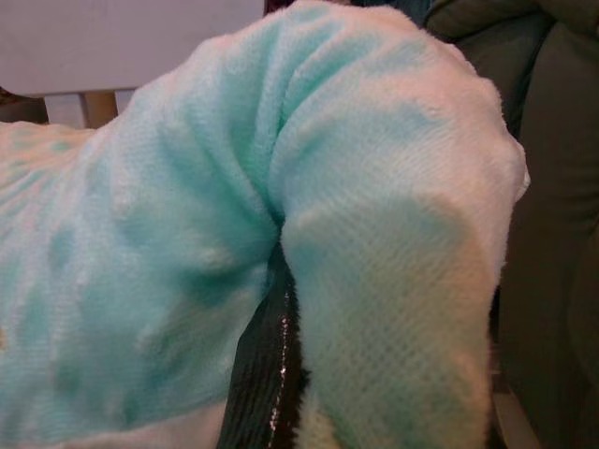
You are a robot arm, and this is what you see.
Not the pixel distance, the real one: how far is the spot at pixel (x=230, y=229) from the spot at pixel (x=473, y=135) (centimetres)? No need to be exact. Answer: 5
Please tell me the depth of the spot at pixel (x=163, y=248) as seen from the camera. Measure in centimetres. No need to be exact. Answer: 8
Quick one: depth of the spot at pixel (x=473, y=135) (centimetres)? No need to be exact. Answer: 6
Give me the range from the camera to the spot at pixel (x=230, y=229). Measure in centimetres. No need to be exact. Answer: 8
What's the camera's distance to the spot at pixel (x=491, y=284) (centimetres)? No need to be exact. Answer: 6
